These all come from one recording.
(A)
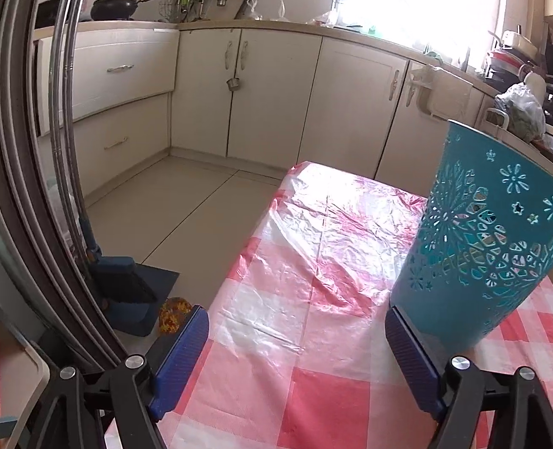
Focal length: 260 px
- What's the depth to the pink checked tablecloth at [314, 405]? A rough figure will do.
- Roughly 13 cm.
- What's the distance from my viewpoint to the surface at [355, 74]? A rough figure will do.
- Roughly 92 cm.
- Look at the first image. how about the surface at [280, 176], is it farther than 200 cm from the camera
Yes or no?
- No.
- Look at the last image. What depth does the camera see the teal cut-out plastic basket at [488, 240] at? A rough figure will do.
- Roughly 11 cm.
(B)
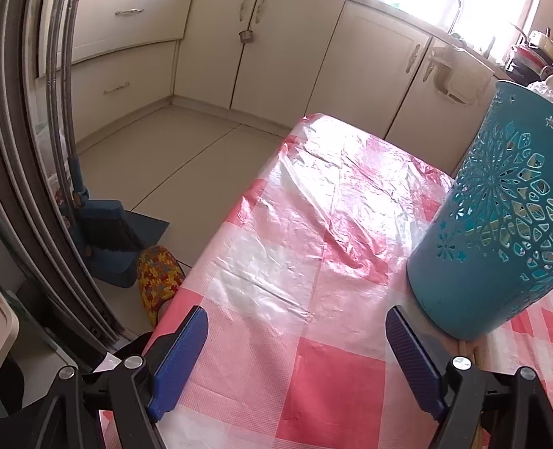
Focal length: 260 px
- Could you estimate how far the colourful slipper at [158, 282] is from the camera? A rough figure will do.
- Roughly 49 cm.
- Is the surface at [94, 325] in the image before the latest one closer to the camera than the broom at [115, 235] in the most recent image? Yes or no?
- Yes.
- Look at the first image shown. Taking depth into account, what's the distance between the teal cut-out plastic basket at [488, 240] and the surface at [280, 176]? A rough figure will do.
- Roughly 122 cm.
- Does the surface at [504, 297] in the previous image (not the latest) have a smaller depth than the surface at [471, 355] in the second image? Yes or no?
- Yes.
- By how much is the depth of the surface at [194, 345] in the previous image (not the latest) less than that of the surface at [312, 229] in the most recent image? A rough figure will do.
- 9 cm.
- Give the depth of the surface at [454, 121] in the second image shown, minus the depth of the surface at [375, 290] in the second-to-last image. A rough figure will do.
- 63 cm.
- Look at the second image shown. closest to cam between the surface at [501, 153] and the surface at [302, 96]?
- The surface at [501, 153].
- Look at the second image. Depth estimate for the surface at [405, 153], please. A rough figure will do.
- Roughly 36 cm.
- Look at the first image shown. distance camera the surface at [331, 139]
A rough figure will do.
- Roughly 111 cm.
